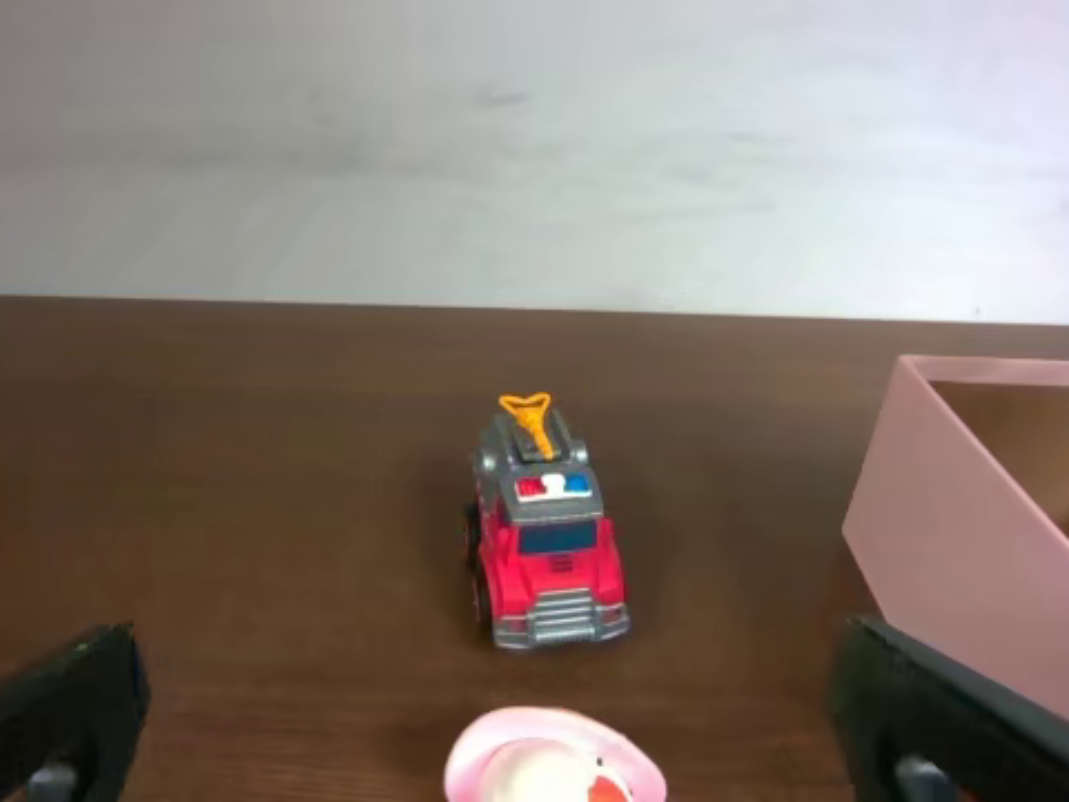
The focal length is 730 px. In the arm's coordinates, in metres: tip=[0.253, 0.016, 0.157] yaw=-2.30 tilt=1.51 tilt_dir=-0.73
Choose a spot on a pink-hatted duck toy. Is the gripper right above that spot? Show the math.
Pink-hatted duck toy: pixel (553, 765)
Spot straight below the gripper: below the image
Offset right in the image ≈ 0.020 m
Offset up in the image ≈ 0.065 m
Image right, in the arm's axes = (cos(yaw), sin(yaw)) = (cos(-2.30), sin(-2.30)) = (-0.666, -0.746)
Image up, in the arm's axes = (-sin(yaw), cos(yaw)) = (0.746, -0.666)
Move = offset right · image right + offset up · image up = 0.020 · (-0.666, -0.746) + 0.065 · (0.746, -0.666) = (0.035, -0.058) m
Target = tip + move = (0.253, 0.016) + (0.035, -0.058) = (0.288, -0.042) m
Distance to move = √(0.035² + (-0.058)²) = 0.068 m
Lined up (within 0.02 m)? 0.068 ≥ 0.02, so no
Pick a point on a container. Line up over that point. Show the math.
Container: pixel (983, 535)
Spot straight below the gripper: below the image
Offset right in the image ≈ 0.174 m
Offset up in the image ≈ 0.129 m
Image right, in the arm's axes = (cos(yaw), sin(yaw)) = (cos(-2.30), sin(-2.30)) = (-0.666, -0.746)
Image up, in the arm's axes = (-sin(yaw), cos(yaw)) = (0.746, -0.666)
Move = offset right · image right + offset up · image up = 0.174 · (-0.666, -0.746) + 0.129 · (0.746, -0.666) = (-0.020, -0.216) m
Target = tip + move = (0.253, 0.016) + (-0.020, -0.216) = (0.233, -0.200) m
Distance to move = √((-0.020)² + (-0.216)²) = 0.217 m
Lined up before moving (within 0.02 m)? 0.217 ≥ 0.02, so no
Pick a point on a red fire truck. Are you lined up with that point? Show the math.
Red fire truck: pixel (542, 546)
Spot straight below the gripper: below the image
Offset right in the image ≈ 0.023 m
Offset up in the image ≈ 0.162 m
Image right, in the arm's axes = (cos(yaw), sin(yaw)) = (cos(-2.30), sin(-2.30)) = (-0.666, -0.746)
Image up, in the arm's axes = (-sin(yaw), cos(yaw)) = (0.746, -0.666)
Move = offset right · image right + offset up · image up = 0.023 · (-0.666, -0.746) + 0.162 · (0.746, -0.666) = (0.106, -0.125) m
Target = tip + move = (0.253, 0.016) + (0.106, -0.125) = (0.359, -0.109) m
Distance to move = √(0.106² + (-0.125)²) = 0.164 m
Lined up (within 0.02 m)? 0.164 ≥ 0.02, so no
